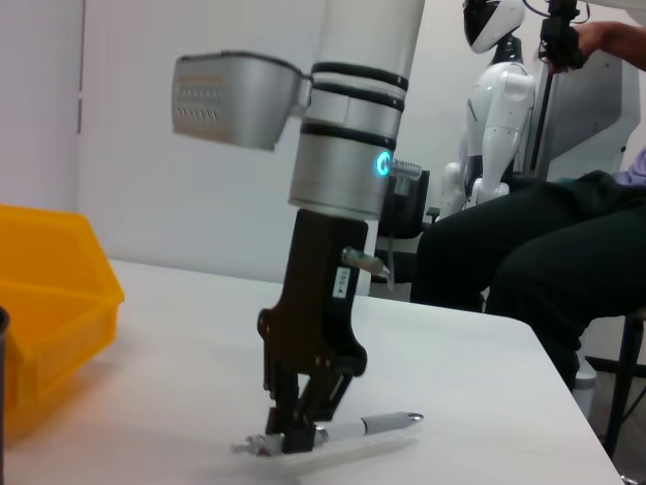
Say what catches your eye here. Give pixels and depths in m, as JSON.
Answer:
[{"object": "pen", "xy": [375, 423], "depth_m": 0.425}]

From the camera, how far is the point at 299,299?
0.35 m

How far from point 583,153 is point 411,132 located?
0.82 metres

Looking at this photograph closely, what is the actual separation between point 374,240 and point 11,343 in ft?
1.68

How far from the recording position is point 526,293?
1.00m

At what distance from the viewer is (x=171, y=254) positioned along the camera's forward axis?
0.83m

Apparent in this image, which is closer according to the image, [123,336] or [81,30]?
[123,336]

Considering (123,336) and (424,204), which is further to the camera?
(424,204)

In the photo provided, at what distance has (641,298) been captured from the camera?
98.2 cm

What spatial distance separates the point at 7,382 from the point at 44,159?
45.1 centimetres

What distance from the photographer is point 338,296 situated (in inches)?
13.46

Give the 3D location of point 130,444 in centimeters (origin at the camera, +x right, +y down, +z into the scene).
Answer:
(-12.3, 12.9, 40.4)

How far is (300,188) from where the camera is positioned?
0.34 metres

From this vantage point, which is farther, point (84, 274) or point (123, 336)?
point (123, 336)

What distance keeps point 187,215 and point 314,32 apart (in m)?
0.28

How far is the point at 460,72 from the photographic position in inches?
100.36

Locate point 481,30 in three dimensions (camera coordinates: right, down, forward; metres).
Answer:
(0.487, -0.655, 1.971)

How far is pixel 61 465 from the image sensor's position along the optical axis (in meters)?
0.37
